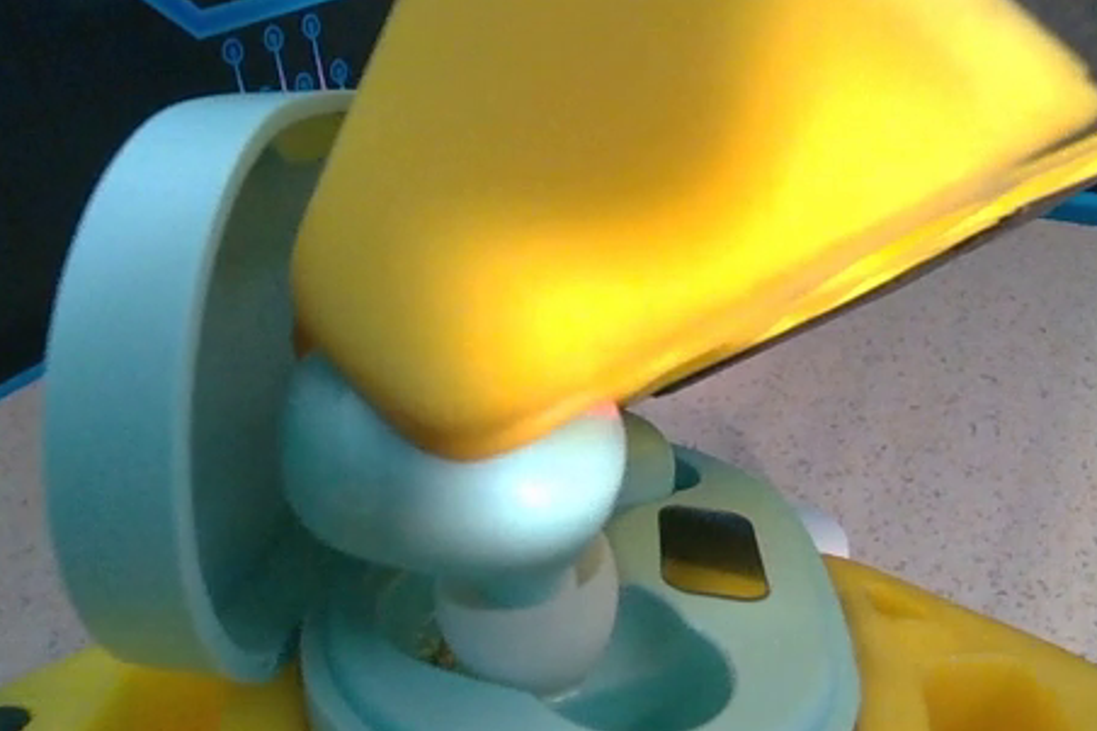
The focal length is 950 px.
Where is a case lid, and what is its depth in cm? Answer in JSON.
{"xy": [161, 384], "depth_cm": 4.7}
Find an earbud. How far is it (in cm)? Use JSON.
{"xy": [493, 516], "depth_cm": 4.9}
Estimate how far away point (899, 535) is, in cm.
36.6
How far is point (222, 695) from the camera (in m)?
0.062
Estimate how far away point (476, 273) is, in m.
0.047
